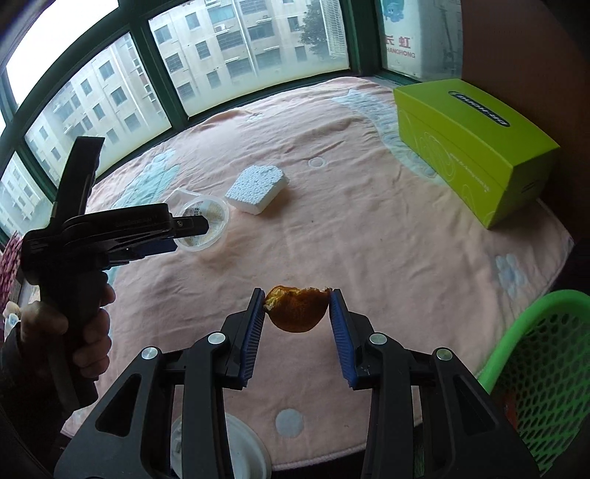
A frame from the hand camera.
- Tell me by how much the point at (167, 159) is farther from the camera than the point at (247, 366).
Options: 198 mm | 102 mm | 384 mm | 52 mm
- 384 mm
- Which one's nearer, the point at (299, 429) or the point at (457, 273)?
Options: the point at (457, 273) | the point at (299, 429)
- the point at (299, 429)
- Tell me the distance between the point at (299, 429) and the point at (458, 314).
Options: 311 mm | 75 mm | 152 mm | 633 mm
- 152 mm
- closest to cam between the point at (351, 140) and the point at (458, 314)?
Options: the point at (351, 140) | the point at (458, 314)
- the point at (458, 314)
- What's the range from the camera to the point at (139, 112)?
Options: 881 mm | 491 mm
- 491 mm
